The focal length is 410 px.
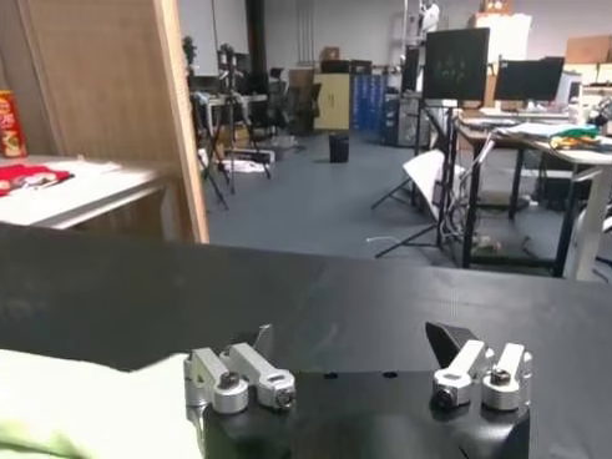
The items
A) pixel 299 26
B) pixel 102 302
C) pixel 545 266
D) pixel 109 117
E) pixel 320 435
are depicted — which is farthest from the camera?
pixel 299 26

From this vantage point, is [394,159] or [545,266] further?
[394,159]

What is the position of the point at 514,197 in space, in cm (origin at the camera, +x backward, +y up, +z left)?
(-315.6, 25.3, -165.3)

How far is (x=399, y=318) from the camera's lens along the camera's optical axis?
43.5 cm

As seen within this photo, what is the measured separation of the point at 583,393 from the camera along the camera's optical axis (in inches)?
12.66

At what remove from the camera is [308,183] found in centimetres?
422.9

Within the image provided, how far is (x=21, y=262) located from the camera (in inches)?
23.79

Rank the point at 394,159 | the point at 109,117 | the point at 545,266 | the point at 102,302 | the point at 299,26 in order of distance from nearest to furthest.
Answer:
the point at 102,302
the point at 109,117
the point at 545,266
the point at 394,159
the point at 299,26

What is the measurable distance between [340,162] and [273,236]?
2621mm

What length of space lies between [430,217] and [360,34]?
15.991ft

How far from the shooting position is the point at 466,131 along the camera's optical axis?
214.6 cm

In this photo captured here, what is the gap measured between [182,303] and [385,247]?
2.27 meters

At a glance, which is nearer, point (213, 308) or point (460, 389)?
point (460, 389)

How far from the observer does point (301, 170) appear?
486.6 centimetres

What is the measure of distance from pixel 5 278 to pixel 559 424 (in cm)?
64.7

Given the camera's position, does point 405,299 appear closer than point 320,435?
No

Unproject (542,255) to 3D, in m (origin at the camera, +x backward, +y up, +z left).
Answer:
(-2.448, -0.158, -1.470)

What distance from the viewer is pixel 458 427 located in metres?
0.13

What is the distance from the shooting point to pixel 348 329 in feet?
1.38

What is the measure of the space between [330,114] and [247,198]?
12.938 ft

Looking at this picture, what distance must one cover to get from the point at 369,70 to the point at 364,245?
5.11 m

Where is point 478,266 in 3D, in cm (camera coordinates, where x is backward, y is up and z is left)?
(-231.6, -21.2, -99.8)

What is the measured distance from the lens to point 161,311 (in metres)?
0.47
